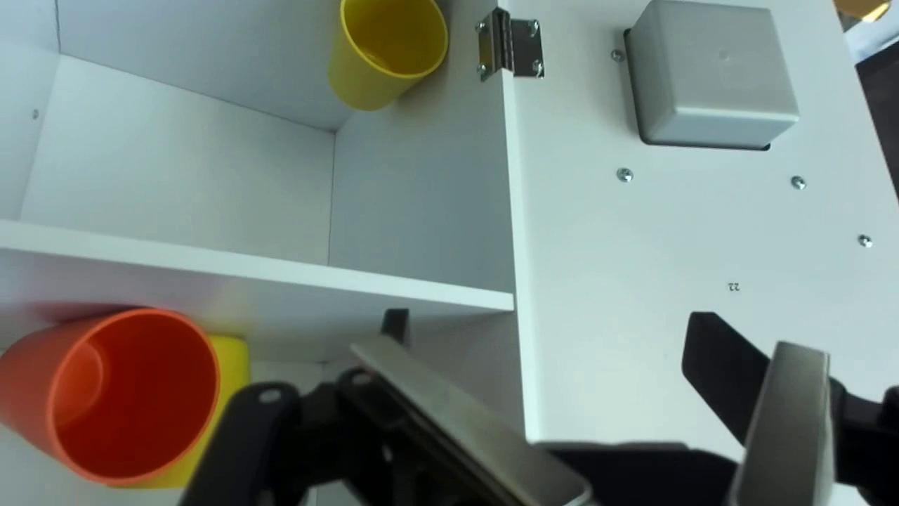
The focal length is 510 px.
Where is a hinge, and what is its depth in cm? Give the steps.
Location: (510, 46)
Endpoints: (478, 45), (540, 41)
Size in pixels = √((540 − 478)² + (45 − 41)²) = 62 px
Physical size ≈ 3.9 cm
Distance from the camera = focal length × physical size ÷ size in pixels = 510 × 3.9 ÷ 62 = 32.1 cm
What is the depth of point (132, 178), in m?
0.441
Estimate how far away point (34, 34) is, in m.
0.357
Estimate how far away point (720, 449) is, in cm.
27.2
